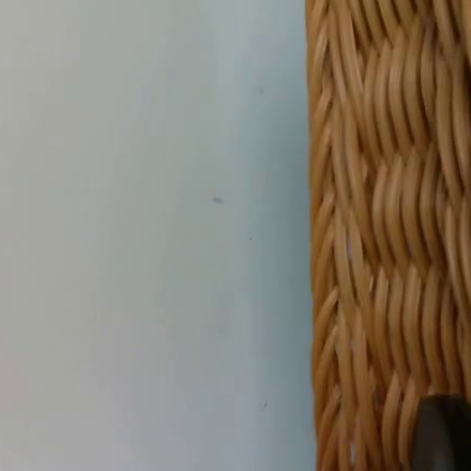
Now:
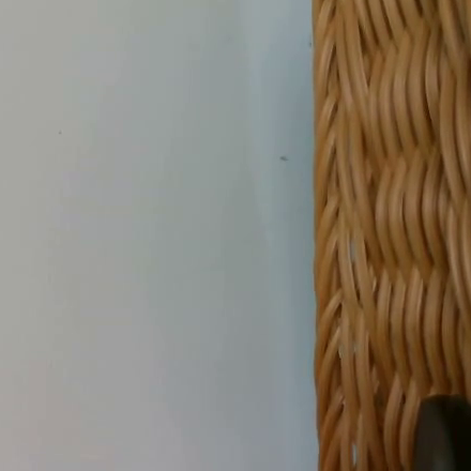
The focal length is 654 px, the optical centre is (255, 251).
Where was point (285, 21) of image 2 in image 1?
[237, 62]
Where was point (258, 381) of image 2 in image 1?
[151, 432]
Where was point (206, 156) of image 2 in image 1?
[130, 182]
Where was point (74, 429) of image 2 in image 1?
out of view
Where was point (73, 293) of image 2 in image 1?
out of view
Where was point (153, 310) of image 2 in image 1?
[42, 338]
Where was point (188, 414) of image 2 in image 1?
[64, 460]
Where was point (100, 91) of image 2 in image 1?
[21, 95]
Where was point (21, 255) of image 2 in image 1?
out of view
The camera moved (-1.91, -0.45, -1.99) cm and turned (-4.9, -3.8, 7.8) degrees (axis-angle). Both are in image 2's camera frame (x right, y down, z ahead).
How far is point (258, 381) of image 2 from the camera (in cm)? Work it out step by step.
Match in image 1: (151, 432)
Lens distortion: small
Corrected for the turn = (151, 432) rotated by (4.9, 3.8, -7.8) degrees = (218, 381)
Shift in x = 218 - 258 = -40 px
Pixels from centre = 218 - 255 = -37 px
Depth = (focal length · move right - pixels from centre · move ahead) / shift = (654 · (-1.91) - (-37) · (-1.99)) / (-40) = (-1249.14 - 73.63) / (-40) = -1322.77 / (-40) = 33.1 cm
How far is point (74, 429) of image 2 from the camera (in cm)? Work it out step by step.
Match in image 1: out of view, so can't triangulate
Depth by eye ≈ 27.3 cm
